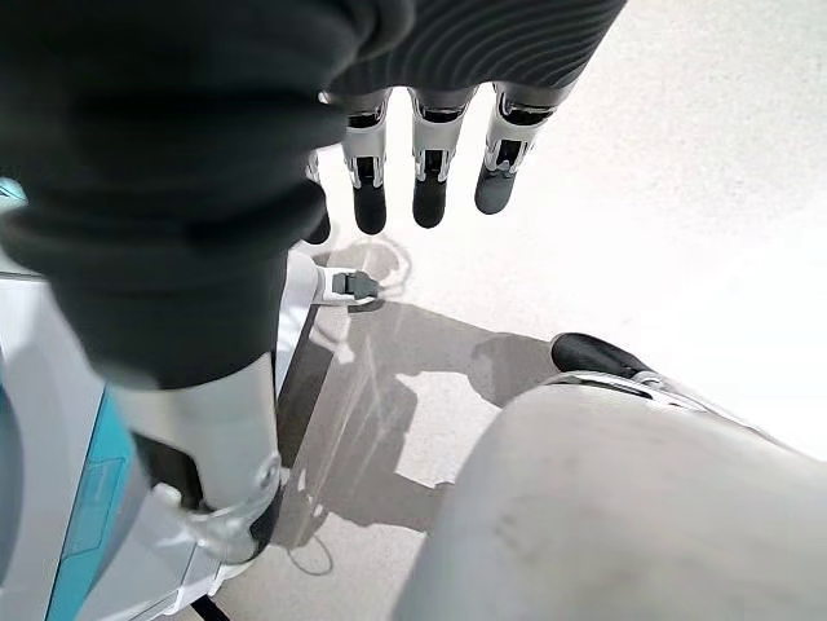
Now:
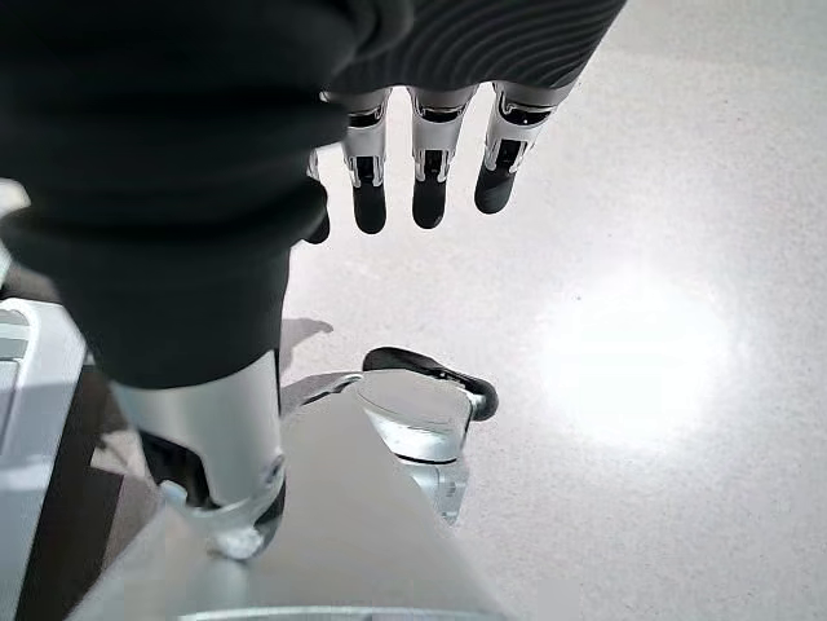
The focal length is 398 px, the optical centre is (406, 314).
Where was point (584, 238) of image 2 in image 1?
out of view
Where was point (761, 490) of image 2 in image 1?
out of view
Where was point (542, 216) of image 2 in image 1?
[805, 217]
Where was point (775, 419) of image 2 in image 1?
out of view
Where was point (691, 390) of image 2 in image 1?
out of view
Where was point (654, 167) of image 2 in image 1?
out of view
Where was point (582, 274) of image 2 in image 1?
out of view
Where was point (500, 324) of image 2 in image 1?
[717, 336]
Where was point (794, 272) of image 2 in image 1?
out of view
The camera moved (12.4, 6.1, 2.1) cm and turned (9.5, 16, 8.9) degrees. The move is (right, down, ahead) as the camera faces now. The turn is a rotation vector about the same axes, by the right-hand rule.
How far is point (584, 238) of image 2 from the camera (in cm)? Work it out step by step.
Match in image 1: out of view, so can't triangulate
Estimated depth ≈ 63.6 cm
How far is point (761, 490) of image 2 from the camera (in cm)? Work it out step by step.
Match in image 1: out of view, so can't triangulate
Estimated depth ≈ 54.5 cm
